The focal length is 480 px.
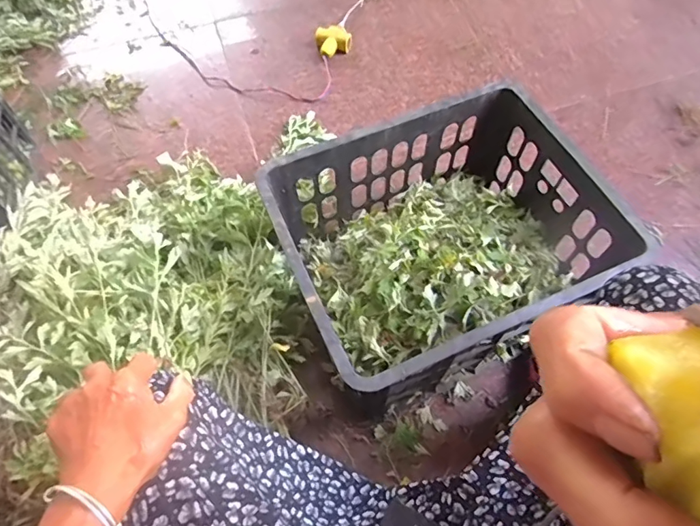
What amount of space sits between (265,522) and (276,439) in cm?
9.8

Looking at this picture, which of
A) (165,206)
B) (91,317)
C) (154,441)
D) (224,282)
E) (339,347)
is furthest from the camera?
(165,206)

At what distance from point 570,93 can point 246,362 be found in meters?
0.990

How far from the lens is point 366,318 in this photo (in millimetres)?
745

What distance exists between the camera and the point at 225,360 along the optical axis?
0.710m

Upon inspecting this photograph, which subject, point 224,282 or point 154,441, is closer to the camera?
point 154,441

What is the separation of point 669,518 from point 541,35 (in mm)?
1404

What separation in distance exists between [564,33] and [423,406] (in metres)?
1.042

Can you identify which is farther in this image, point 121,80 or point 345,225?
point 121,80

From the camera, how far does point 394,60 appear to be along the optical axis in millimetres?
1192

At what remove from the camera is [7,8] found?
124.2 centimetres

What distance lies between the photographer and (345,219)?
882 mm

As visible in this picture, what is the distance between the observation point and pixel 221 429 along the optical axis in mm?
407

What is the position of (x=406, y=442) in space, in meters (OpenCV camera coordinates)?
(0.089, 0.285, 0.761)

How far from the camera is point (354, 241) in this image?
0.847 m

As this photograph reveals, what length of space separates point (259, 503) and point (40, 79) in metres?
1.220

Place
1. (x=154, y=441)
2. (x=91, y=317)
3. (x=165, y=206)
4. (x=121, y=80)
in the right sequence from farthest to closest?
(x=121, y=80), (x=165, y=206), (x=91, y=317), (x=154, y=441)

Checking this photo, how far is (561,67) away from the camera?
118.7 cm

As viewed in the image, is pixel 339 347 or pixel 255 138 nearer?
pixel 339 347

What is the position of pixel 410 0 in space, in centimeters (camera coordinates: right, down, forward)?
(16.5, -71.9, 131.4)

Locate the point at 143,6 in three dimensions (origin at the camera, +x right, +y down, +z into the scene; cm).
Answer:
(-56.7, -70.3, 131.5)

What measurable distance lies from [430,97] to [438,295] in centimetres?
62.1

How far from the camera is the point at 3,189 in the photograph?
3.033 feet
